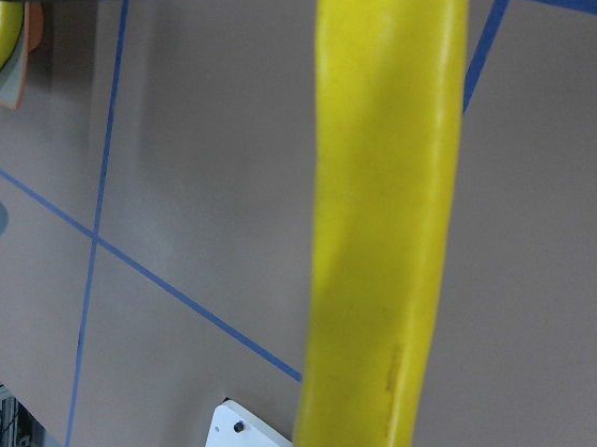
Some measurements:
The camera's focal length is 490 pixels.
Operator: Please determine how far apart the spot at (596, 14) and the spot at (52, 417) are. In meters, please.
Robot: 0.921 m.
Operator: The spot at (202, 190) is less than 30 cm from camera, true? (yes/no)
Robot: No.
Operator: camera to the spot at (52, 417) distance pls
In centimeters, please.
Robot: 83.1 cm.
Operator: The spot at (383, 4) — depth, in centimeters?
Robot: 11.1 cm.
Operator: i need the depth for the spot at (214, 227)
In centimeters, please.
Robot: 54.9 cm.
